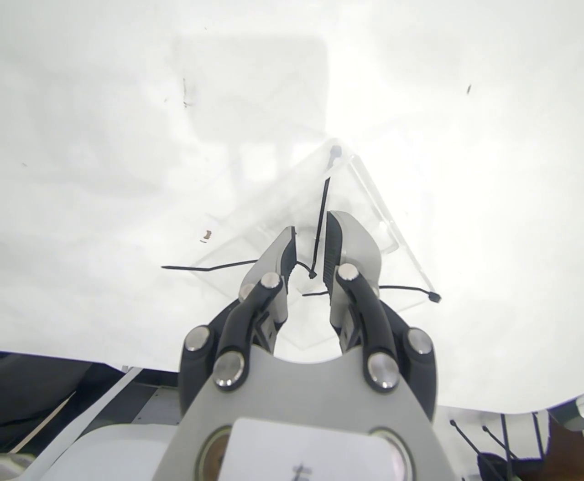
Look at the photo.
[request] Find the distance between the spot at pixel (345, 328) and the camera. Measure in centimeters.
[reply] 8.2 centimeters.
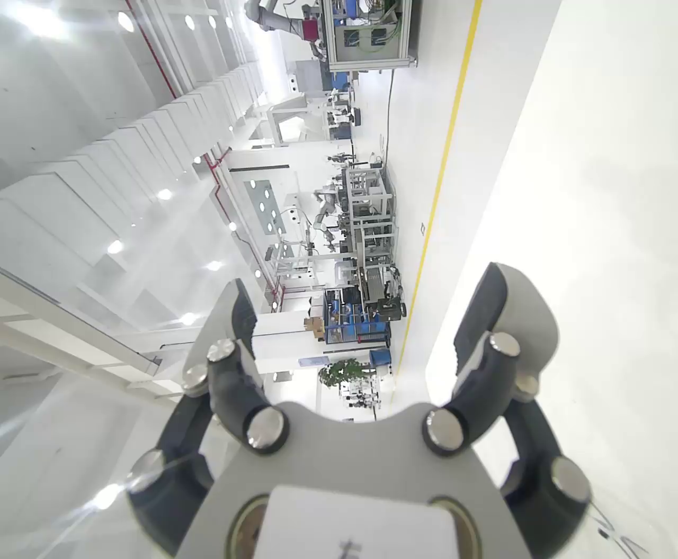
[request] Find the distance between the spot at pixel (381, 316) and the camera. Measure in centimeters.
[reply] 447.7 centimeters.
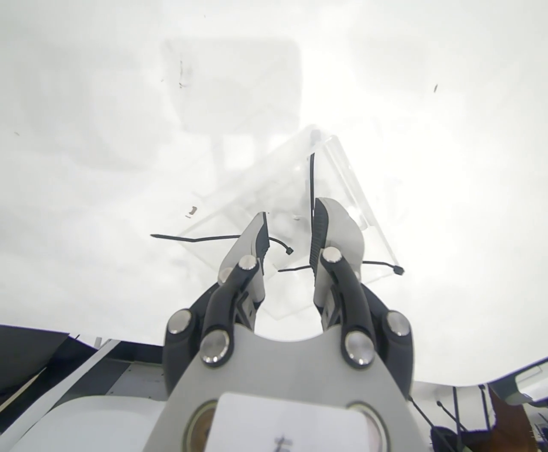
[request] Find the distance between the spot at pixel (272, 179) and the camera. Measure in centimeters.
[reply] 13.1 centimeters.
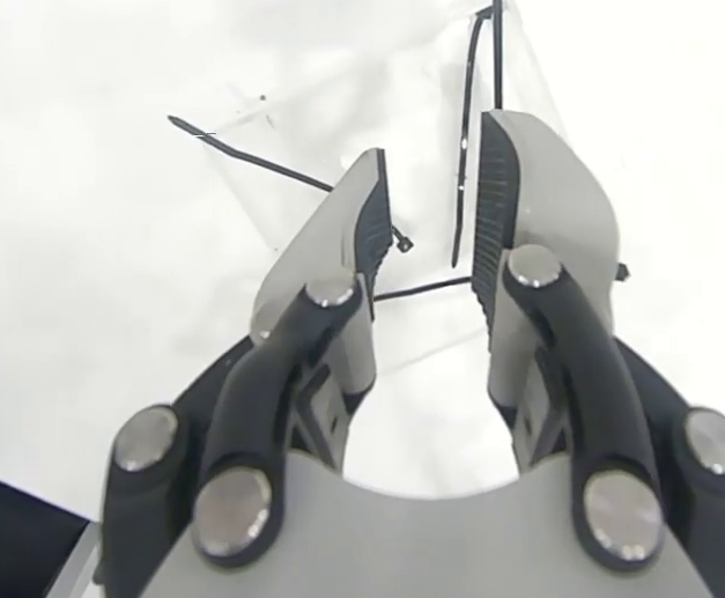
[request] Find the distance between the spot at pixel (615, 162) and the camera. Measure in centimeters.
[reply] 17.5 centimeters.
